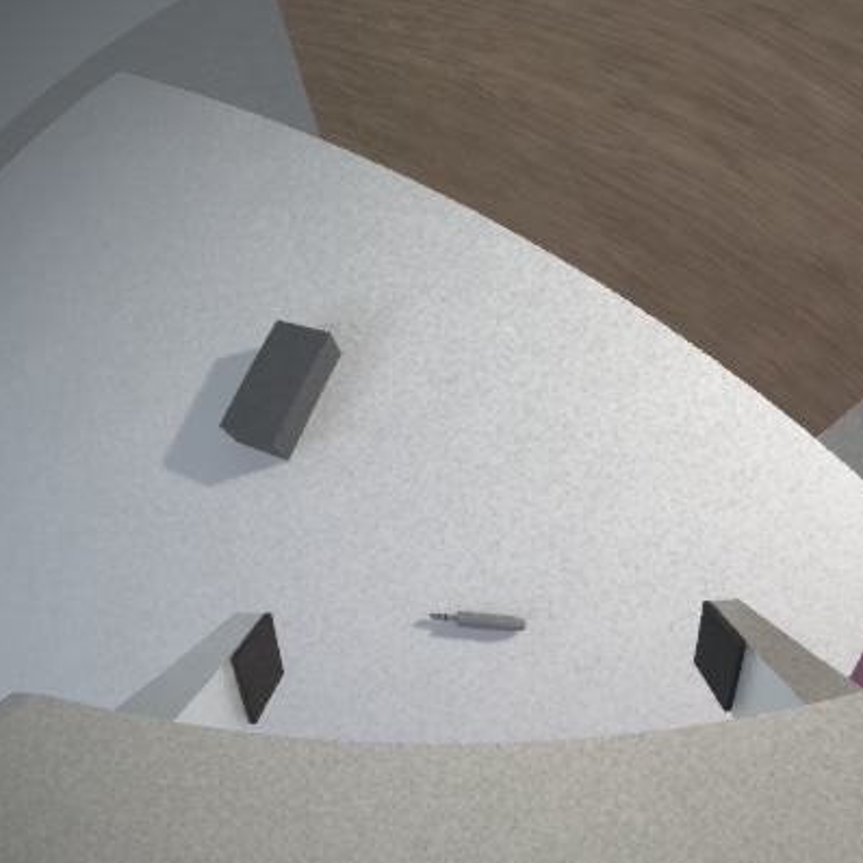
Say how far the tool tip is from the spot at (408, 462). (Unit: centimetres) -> Roughly 20.5 centimeters
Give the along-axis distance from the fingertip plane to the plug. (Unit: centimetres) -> Roughly 14.5 centimeters
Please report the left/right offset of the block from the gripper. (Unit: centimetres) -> Left by 11.6 centimeters
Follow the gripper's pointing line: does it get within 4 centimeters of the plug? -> No
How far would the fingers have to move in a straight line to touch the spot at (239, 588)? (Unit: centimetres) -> Roughly 22.6 centimeters
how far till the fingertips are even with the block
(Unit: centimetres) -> Roughly 20.2 centimeters
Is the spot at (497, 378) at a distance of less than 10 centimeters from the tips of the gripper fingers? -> No
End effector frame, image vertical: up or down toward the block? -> Up
